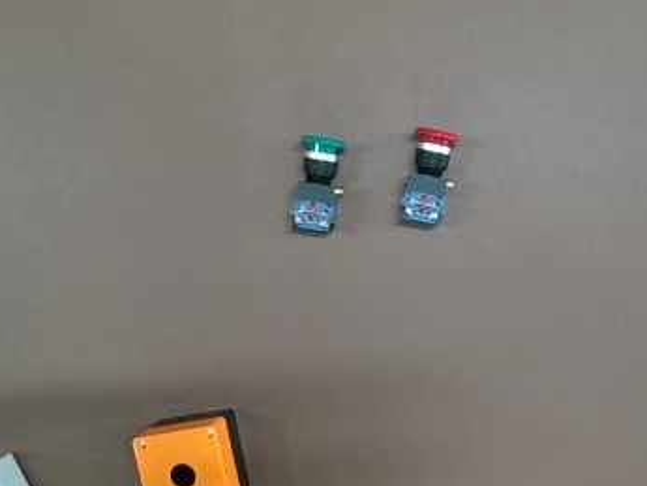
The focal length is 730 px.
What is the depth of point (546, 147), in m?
0.624
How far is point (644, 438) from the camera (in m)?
0.664
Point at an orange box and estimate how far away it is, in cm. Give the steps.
Position in the image: (190, 455)
Edge pixels: (141, 479), (242, 457)
Apparent span = sqrt((242 - 141)^2 + (479 - 457)^2) = 103 px
Physical span ≈ 8.4 cm
Distance from the camera = focal length * physical span / apparent span = 730 * 8.4 / 103 = 59.5 cm
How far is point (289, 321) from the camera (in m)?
0.649
